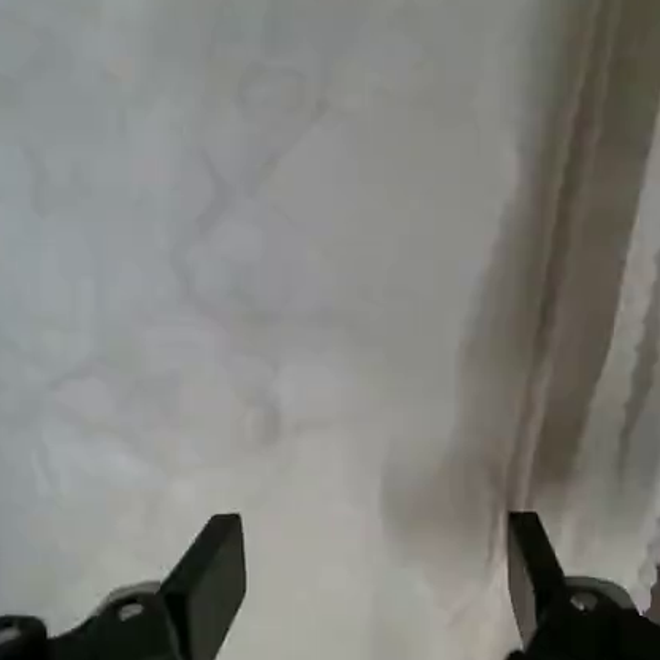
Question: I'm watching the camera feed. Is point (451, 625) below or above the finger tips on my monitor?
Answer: below

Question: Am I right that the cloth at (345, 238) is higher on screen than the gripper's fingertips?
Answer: yes

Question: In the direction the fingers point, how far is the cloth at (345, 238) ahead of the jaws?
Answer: 2.6 cm

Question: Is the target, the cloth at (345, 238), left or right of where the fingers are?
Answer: left

